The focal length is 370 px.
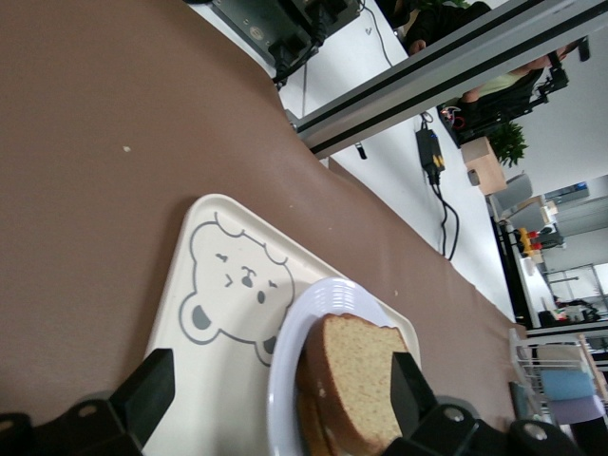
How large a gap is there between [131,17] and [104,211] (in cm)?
16.7

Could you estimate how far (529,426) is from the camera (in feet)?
0.33

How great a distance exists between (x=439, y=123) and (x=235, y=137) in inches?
40.41

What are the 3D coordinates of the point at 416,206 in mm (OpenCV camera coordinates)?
(223, -52, 747)

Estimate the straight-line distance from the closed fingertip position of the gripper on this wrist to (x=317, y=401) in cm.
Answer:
10.5

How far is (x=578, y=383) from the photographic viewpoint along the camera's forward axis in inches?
37.32

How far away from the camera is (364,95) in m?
0.37

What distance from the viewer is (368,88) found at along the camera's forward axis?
0.37 meters

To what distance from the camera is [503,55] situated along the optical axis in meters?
0.29

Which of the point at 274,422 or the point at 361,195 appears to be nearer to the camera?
the point at 274,422

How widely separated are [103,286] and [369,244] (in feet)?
1.16

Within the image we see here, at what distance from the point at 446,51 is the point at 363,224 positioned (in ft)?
0.78

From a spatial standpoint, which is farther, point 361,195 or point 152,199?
point 361,195

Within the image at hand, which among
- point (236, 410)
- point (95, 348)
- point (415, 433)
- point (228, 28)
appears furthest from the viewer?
point (228, 28)

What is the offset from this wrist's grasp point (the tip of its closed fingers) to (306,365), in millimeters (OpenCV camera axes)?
(10, 36, 107)

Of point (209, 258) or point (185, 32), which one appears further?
point (185, 32)

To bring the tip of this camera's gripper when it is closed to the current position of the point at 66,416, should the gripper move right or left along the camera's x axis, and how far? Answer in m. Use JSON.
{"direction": "left", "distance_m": 0.059}

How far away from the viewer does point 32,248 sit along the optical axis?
0.617ft

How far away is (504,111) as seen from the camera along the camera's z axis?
4.155ft

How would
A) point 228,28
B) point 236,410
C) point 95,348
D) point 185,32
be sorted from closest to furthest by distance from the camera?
1. point 95,348
2. point 236,410
3. point 185,32
4. point 228,28

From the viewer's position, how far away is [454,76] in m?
0.32

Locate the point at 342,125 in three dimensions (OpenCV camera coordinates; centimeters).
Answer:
(3.7, -11.0, 38.2)

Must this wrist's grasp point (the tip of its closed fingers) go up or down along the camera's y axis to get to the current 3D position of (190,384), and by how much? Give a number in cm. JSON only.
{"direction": "down", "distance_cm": 3.5}

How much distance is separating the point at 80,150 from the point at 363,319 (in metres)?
0.25

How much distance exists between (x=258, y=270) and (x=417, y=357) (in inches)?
12.08

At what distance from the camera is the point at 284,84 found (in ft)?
1.38

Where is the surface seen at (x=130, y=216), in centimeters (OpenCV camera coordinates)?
(-11.3, -1.0, 23.6)
